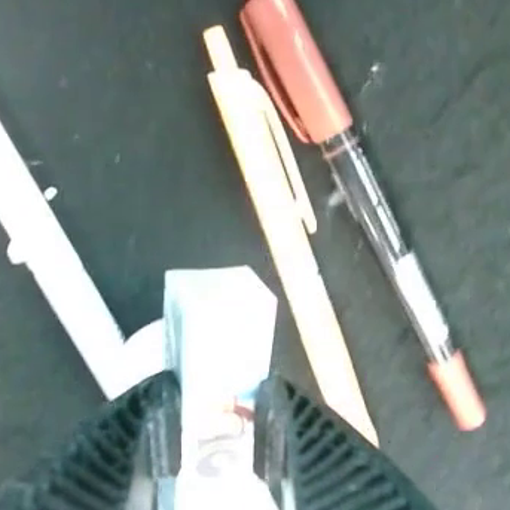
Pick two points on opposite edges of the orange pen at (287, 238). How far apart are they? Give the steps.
Actual span ~ 1.6 cm
Edges: (266, 246), (314, 229)
Span in pixels = sqrt((314 - 266)**2 + (246 - 229)**2) = 51 px
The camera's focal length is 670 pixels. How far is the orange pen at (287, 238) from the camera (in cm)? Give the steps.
Depth = focal length * actual span / span in pixels = 670 * 1.6 / 51 = 21.0 cm
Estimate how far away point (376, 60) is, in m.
0.197
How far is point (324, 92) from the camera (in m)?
0.186
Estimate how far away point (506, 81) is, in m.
0.200
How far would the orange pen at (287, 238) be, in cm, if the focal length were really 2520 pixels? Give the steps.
Depth = focal length * actual span / span in pixels = 2520 * 1.6 / 51 = 79.1 cm
